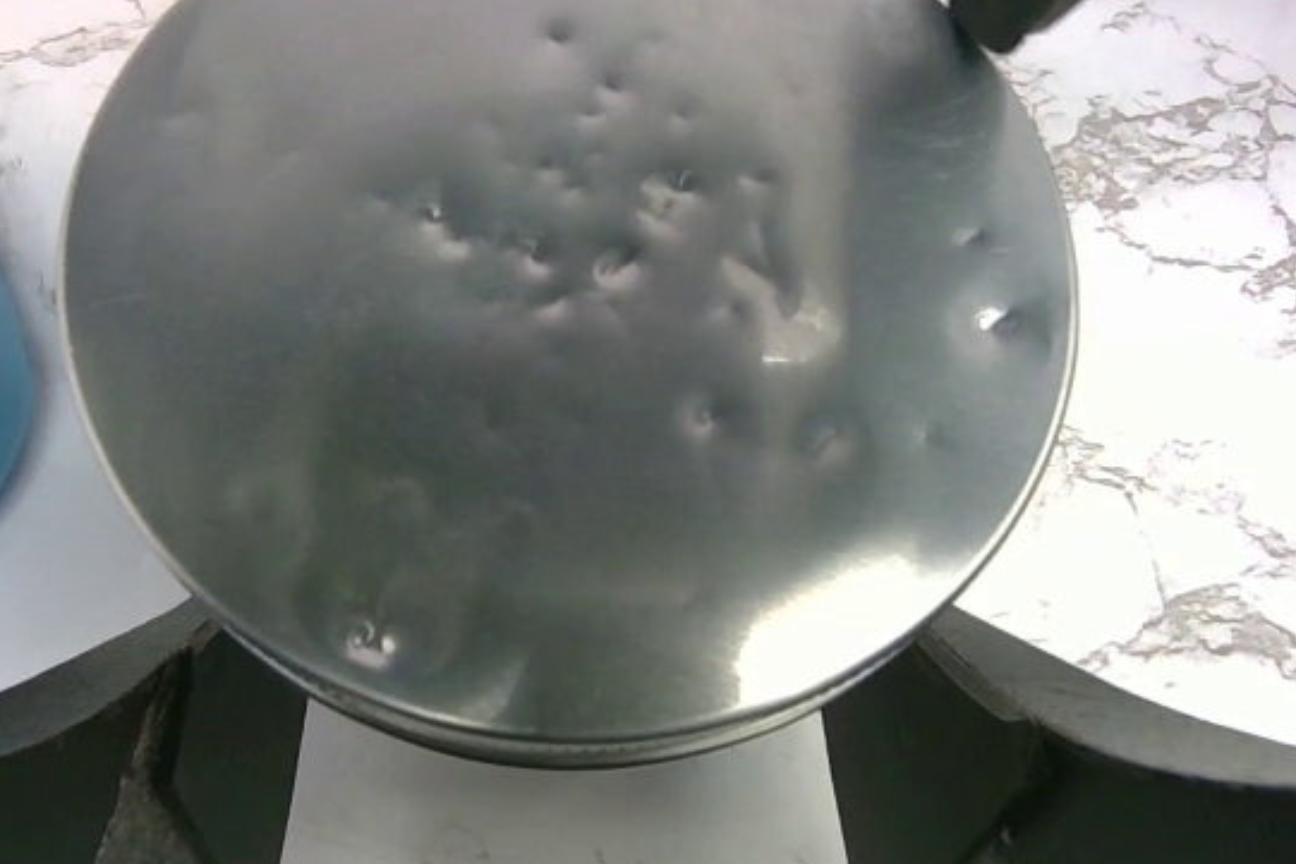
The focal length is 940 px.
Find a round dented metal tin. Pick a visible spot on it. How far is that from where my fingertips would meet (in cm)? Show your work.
Where the fingertips would meet: at (571, 559), depth ≈ 14.9 cm
Round dented metal tin: at (571, 276), depth ≈ 7.6 cm
Forward = object depth - fingertip depth = 7.6 - 14.9 = -7.3 cm
Right of the fingertips ≈ 0.1 cm
Down from the fingertips ≈ -3.2 cm
Distance = √(forward² + right² + down²) = √((-7.3)² + 0.1² + (-3.2)²) = 8.0 cm
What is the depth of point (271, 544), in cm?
6.9
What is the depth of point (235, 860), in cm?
10.1
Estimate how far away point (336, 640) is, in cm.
6.7
